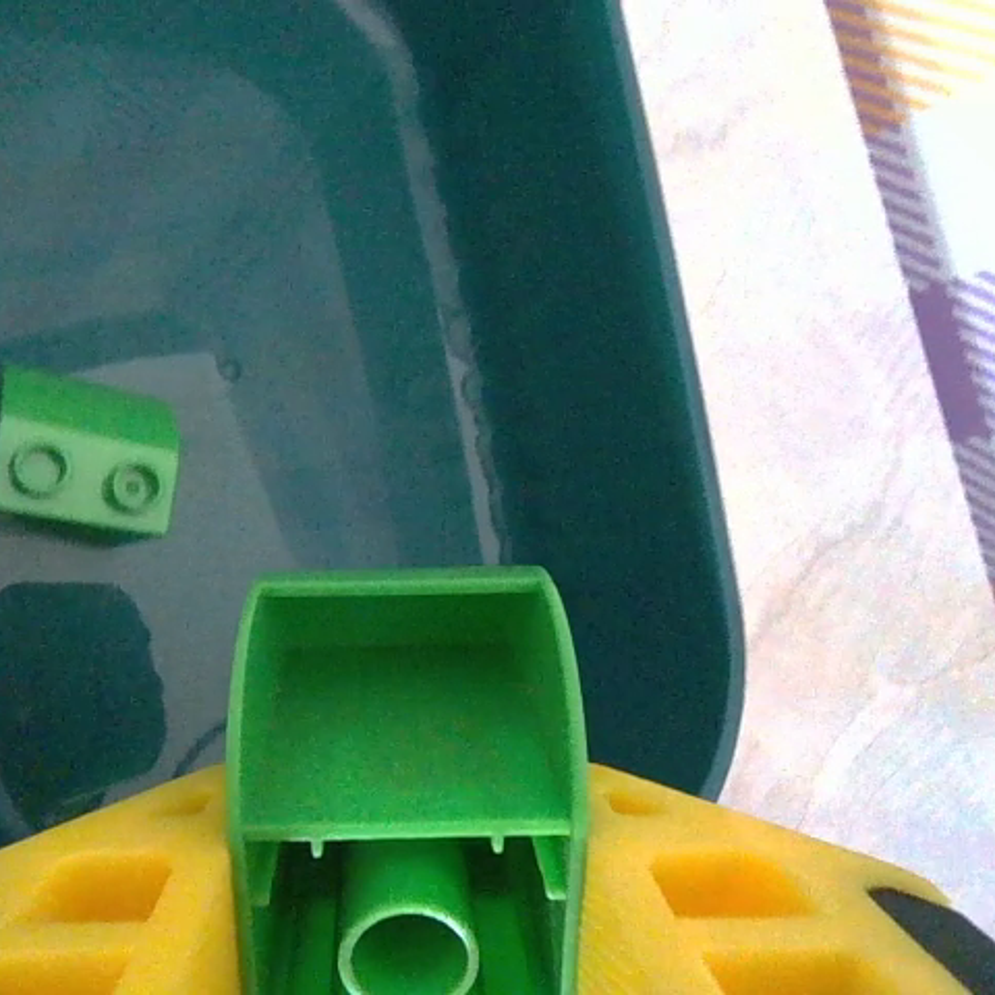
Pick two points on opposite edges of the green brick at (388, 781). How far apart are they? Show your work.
Actual size ≈ 3.2 cm
Endpoints: (226, 781), (587, 781)
Apparent size = 587 - 226 = 361 px
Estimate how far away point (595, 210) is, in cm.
18.9
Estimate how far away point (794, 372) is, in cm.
32.1
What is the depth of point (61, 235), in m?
0.173
